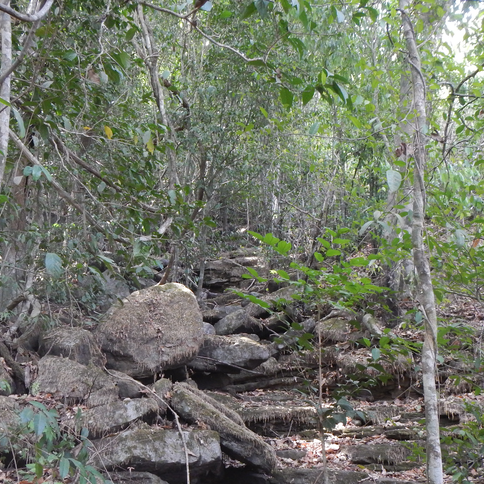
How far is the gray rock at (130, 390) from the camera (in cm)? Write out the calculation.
Opposite edges: (118, 393), (143, 393)
Real size ≈ 35.0 cm
Size in pixels = 143 - 118 = 25 px
Focal length ≈ 490 px
Depth = focal length × real size / size in pixels = 490 × 35.0 / 25 = 686.0 cm
